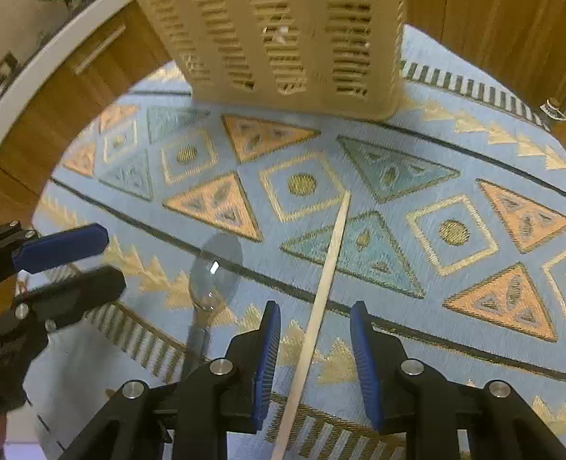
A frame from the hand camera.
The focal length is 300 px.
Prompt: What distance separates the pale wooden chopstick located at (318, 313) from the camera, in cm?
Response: I'd estimate 16.0 cm.

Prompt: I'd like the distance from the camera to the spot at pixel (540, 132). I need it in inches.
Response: Roughly 6.5 in from the viewpoint.

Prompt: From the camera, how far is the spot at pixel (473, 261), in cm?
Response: The camera is 14.9 cm from the spot at pixel (473, 261).

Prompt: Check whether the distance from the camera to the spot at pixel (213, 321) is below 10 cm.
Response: No.

